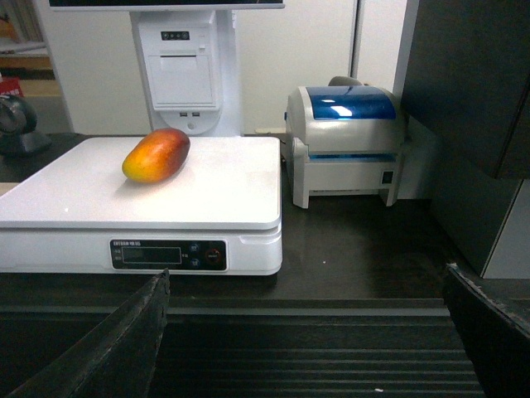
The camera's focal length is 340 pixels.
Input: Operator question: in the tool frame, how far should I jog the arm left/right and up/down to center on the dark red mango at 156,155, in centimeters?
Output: It's 16.0 centimeters left and 8.6 centimeters down.
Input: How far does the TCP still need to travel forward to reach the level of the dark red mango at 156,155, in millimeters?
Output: The dark red mango at 156,155: 316 millimeters.
